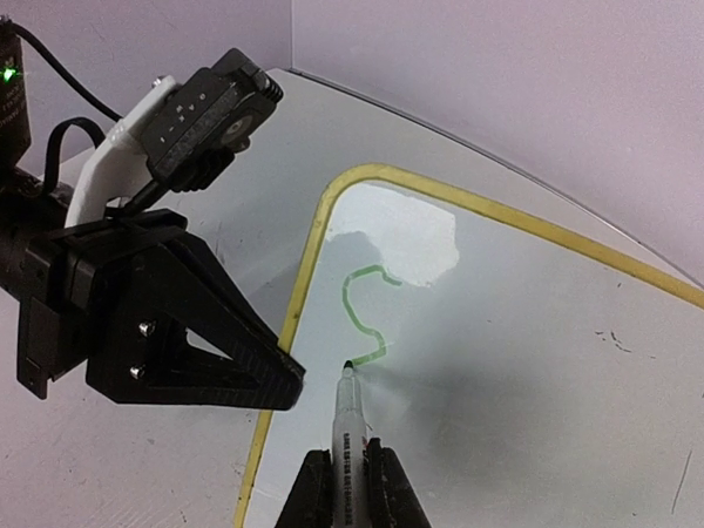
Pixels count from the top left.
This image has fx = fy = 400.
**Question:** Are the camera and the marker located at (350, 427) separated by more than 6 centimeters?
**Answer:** Yes.

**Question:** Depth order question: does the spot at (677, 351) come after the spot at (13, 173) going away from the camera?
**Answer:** No.

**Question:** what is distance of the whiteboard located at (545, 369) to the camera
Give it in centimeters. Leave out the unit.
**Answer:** 12.6

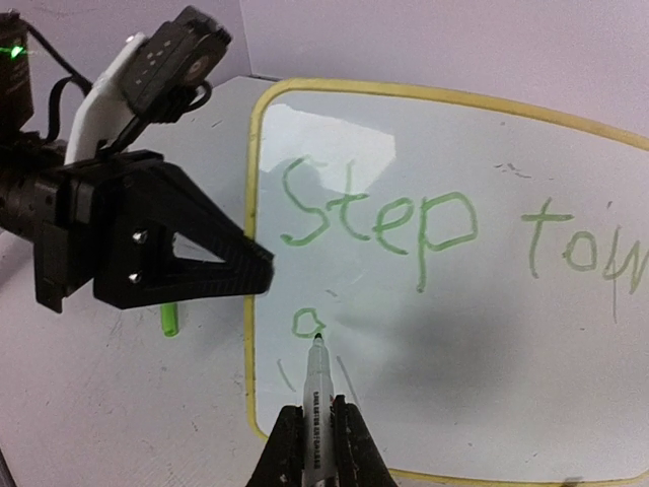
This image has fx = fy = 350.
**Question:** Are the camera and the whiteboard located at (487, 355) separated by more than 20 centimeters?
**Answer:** No.

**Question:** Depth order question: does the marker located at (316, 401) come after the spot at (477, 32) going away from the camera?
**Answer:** No.

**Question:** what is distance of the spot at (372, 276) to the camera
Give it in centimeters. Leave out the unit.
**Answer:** 15.1

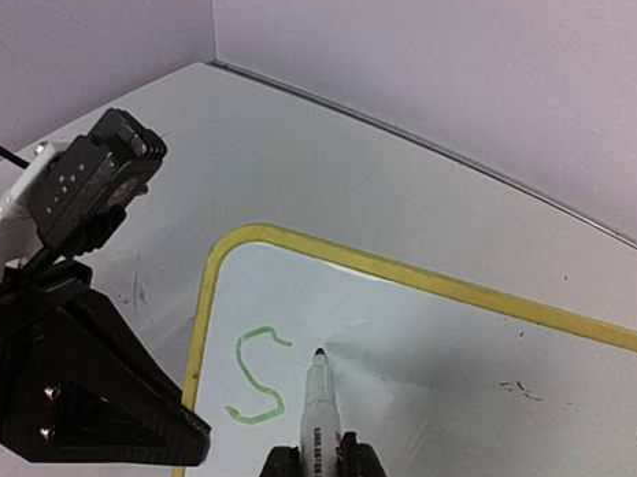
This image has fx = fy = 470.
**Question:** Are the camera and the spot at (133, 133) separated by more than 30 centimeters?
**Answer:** No.

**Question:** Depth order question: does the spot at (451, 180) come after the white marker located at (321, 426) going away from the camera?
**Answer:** Yes.

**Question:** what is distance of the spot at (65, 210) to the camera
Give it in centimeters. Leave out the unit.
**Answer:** 14.9

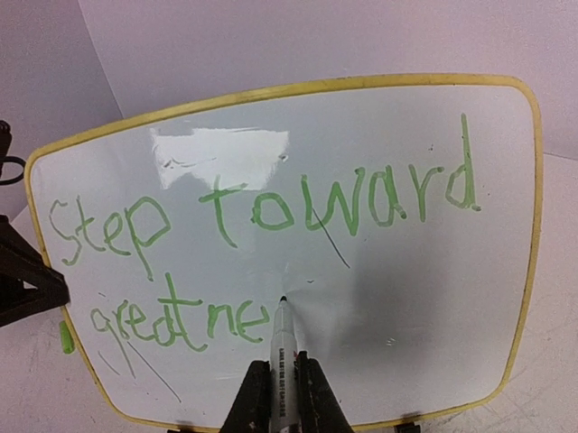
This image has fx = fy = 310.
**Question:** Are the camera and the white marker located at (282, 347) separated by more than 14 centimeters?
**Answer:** No.

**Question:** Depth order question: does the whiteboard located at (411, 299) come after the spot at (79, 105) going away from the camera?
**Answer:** No.

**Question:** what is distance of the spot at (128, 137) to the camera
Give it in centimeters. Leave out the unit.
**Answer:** 13.8

